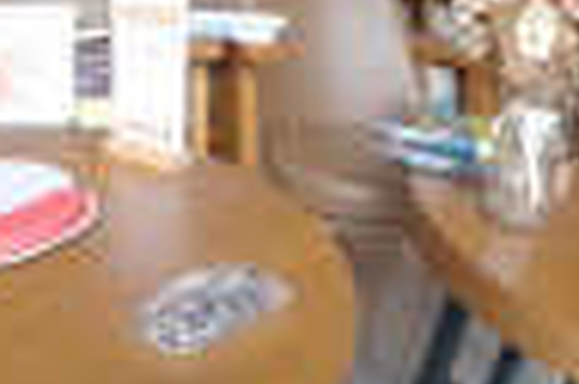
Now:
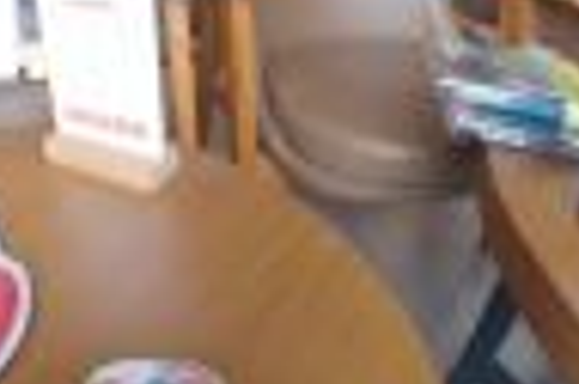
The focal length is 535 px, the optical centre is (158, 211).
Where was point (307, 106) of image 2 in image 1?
[294, 160]
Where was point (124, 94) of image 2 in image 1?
[162, 111]
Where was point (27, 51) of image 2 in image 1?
[80, 106]
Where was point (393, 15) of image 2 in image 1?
[377, 103]
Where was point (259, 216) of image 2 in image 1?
[241, 187]
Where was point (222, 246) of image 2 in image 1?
[216, 198]
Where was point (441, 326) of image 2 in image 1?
[408, 366]
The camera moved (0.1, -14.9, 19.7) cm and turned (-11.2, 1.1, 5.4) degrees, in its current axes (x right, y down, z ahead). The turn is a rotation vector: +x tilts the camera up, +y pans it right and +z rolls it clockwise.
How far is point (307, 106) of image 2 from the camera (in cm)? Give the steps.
Same point in image 1: (294, 160)
Lens distortion: too large to triangulate
Depth by eye ≈ 72.0 cm
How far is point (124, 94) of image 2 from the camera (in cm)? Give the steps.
Same point in image 1: (162, 111)
Lens distortion: small
Corrected for the turn = (162, 111) rotated by (11.2, -1.1, -5.4) degrees = (137, -2)
Shift in y = -2 - 94 = -96 px
Pixels from centre = -2 - 211 = -213 px
Depth = (focal length × move down - pixels from centre × move ahead) / shift = (535 × (-14.9) - (-213) × 19.7) / (-96) = (-7971.5 - (-4196.1)) / (-96) = -3775.4 / (-96) = 39.3 cm
